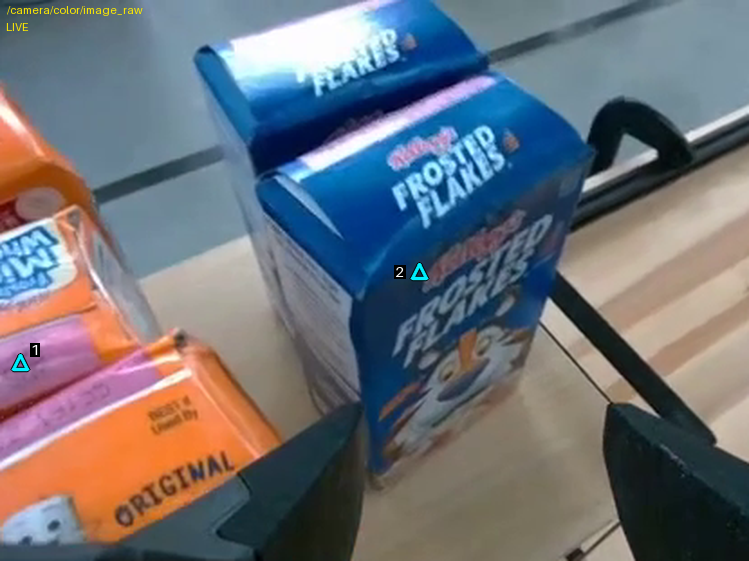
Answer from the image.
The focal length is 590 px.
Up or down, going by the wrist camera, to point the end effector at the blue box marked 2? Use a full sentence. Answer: To point straight at the blue box marked 2, the robot's hand shifts in its camera picture up.
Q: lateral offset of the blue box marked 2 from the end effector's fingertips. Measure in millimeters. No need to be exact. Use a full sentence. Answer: Lining my fingers up with the blue box marked 2 takes a sideways move of 15 mm to the left.
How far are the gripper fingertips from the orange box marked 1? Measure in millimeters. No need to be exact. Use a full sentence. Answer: Right now, the orange box marked 1 is 83 mm from the gripper tips.
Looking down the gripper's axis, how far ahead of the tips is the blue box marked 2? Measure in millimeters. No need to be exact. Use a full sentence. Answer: The forward distance from the fingertips along the gripper's axis to the blue box marked 2 is 26 mm.
